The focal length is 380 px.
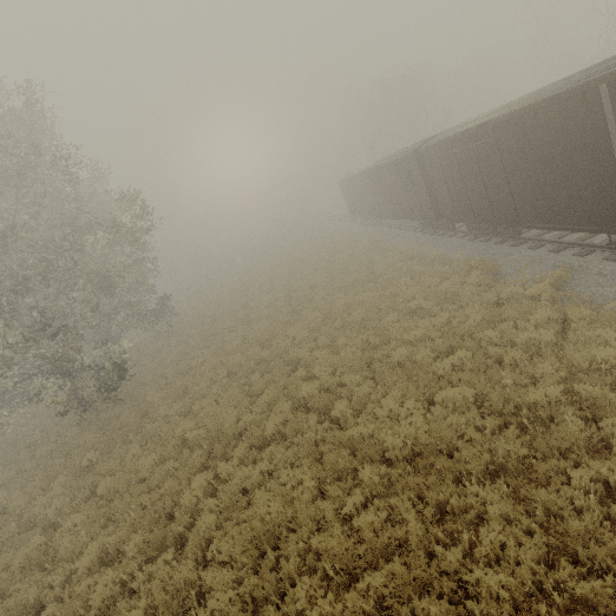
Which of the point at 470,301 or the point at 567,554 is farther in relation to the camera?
the point at 470,301

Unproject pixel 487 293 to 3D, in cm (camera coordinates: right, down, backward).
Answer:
(565, -50, -1208)

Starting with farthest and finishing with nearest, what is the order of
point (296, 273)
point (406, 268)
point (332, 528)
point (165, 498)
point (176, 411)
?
point (296, 273) > point (406, 268) > point (176, 411) > point (165, 498) > point (332, 528)

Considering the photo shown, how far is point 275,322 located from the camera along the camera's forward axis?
2011cm

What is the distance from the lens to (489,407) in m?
7.93

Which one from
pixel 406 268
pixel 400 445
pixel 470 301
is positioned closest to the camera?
pixel 400 445

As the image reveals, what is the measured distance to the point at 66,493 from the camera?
39.3 feet

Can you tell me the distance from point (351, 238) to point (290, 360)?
843 inches

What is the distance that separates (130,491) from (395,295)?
11.8 m

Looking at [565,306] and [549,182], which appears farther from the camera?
[549,182]

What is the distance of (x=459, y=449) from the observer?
723 centimetres

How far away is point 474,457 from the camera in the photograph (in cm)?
701

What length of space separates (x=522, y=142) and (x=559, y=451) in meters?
8.77

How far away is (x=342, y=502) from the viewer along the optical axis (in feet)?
24.4

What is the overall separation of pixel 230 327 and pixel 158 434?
9.54 m

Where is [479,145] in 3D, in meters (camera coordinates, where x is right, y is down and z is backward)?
(5.91, -5.63, -12.90)

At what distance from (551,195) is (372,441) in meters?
8.63

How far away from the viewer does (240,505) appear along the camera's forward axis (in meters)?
8.55

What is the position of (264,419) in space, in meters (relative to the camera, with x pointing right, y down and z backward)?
(-1.20, 3.02, -10.52)

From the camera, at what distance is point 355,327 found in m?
14.8

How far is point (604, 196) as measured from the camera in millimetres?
9278
